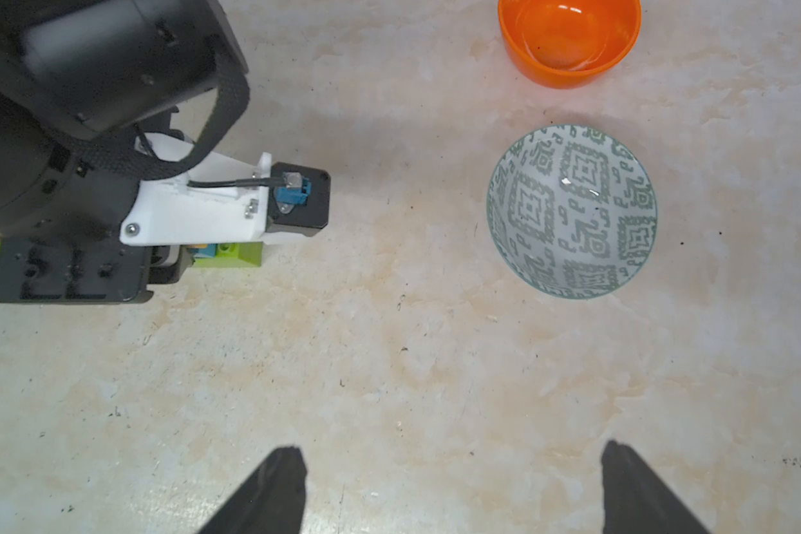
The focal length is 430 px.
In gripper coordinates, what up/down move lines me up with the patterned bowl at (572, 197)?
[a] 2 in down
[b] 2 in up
a
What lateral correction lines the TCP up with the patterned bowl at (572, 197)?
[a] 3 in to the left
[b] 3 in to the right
b
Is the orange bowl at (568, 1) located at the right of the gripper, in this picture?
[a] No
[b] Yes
b
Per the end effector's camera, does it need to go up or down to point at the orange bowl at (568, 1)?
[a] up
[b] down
a
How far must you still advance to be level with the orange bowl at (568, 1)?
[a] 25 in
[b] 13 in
b
